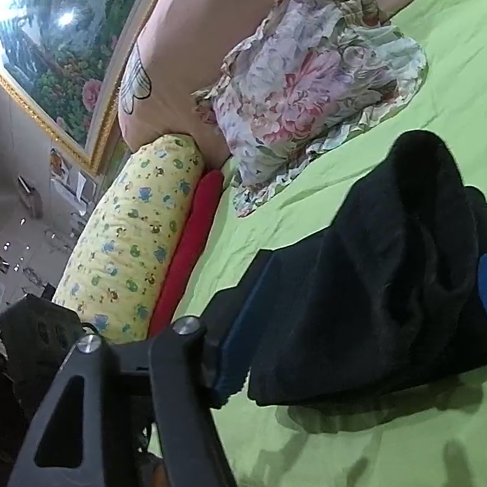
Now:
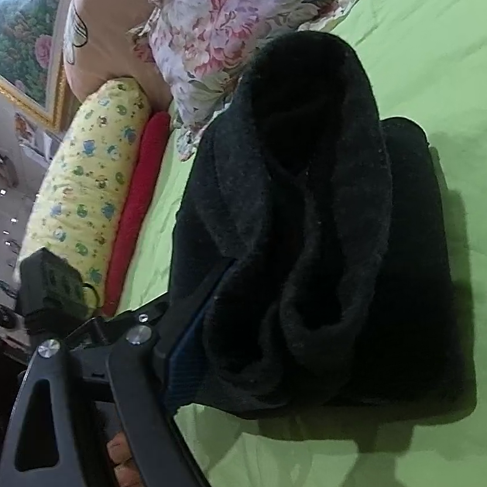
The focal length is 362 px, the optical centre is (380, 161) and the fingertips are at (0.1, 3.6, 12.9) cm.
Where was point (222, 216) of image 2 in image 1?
[361, 244]
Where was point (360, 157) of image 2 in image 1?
[453, 208]
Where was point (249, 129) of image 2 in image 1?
[394, 189]
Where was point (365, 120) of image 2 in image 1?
[454, 186]
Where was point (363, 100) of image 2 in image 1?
[452, 173]
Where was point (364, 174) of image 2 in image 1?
[456, 218]
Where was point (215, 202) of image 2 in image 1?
[358, 235]
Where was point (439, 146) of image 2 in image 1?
out of view
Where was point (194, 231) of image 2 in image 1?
[336, 255]
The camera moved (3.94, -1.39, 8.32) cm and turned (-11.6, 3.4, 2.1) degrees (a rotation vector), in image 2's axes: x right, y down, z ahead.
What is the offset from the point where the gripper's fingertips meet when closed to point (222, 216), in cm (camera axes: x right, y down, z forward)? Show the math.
Same point in image 1: (361, 244)
Lens distortion: too large to triangulate
Depth ≈ 11.2 cm
Right of the camera ≈ -5.3 cm
Down from the camera ≈ 1.8 cm
Offset = (right, down, depth) - fingertips = (-5.3, 1.8, 11.2) - (0.1, 3.6, 12.9) = (-5.4, -1.8, -1.7) cm
Between the fingers? no
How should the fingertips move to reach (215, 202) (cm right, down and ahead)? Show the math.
Same point in image 1: (358, 235)
Lens distortion: too large to triangulate
Depth ≈ 11.5 cm
Right of the camera ≈ -5.7 cm
Down from the camera ≈ 1.4 cm
Offset = (right, down, depth) - fingertips = (-5.7, 1.4, 11.5) - (0.1, 3.6, 12.9) = (-5.8, -2.2, -1.4) cm
Between the fingers? no
